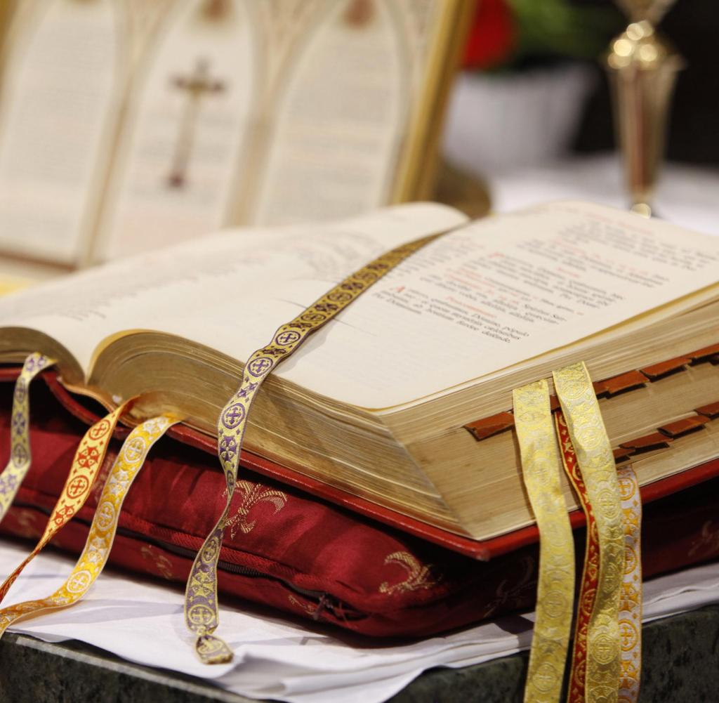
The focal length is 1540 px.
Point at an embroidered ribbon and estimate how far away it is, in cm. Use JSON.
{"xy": [236, 427], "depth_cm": 90.9}
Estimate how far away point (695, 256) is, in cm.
102.8
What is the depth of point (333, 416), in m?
0.895
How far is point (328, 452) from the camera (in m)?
0.911
